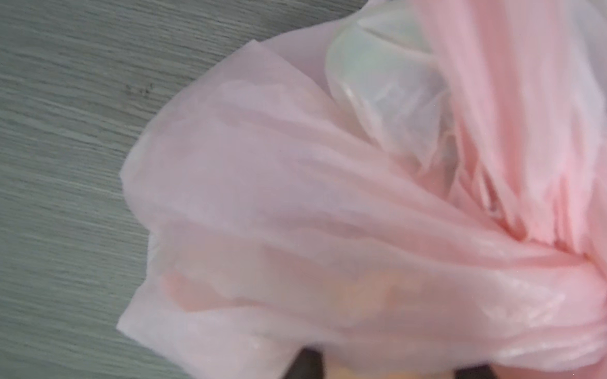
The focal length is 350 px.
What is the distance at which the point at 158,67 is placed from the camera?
0.221 metres

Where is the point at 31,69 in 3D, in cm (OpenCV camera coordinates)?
(-14.8, -6.5, 23.4)

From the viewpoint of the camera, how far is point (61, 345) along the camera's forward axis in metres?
0.246

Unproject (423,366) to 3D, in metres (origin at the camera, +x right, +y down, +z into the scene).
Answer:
(0.031, 0.042, 0.085)

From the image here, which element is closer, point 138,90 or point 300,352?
point 300,352

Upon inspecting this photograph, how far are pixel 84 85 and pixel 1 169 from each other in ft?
0.211

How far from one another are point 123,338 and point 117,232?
5.9 centimetres

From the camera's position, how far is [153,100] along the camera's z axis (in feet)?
0.733

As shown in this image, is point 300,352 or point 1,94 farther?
point 1,94

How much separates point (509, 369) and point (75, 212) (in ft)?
0.786

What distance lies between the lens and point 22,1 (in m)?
0.231

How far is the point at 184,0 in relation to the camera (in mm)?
215

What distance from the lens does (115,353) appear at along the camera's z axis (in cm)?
24.2

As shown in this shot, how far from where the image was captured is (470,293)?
0.253 ft

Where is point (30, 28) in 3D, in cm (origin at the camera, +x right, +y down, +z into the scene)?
(-14.8, -8.6, 23.2)

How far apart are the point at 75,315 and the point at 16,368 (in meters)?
0.044

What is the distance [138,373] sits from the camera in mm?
240

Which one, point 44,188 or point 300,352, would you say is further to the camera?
point 44,188

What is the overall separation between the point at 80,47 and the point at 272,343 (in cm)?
20.6

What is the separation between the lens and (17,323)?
0.819 ft

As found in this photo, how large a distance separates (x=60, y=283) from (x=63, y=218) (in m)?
0.035
